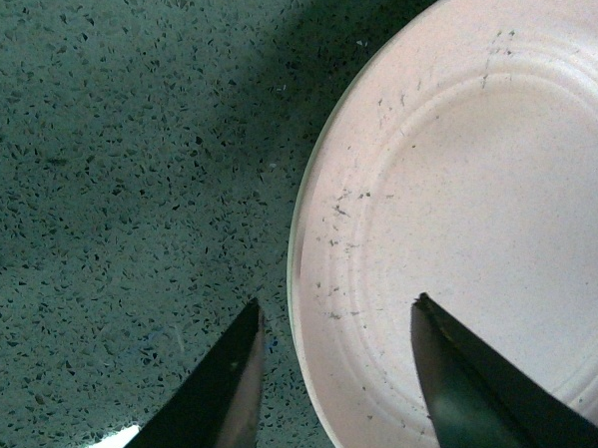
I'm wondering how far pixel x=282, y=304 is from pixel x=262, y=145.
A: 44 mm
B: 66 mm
B
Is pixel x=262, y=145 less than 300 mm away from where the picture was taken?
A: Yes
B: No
A
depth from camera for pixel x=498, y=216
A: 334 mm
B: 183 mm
B
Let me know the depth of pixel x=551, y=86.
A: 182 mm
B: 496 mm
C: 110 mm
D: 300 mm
A
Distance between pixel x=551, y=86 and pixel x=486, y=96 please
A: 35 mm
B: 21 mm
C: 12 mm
A
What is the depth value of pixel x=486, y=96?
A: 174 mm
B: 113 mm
A
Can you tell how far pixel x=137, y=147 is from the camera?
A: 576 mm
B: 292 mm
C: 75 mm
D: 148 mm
D
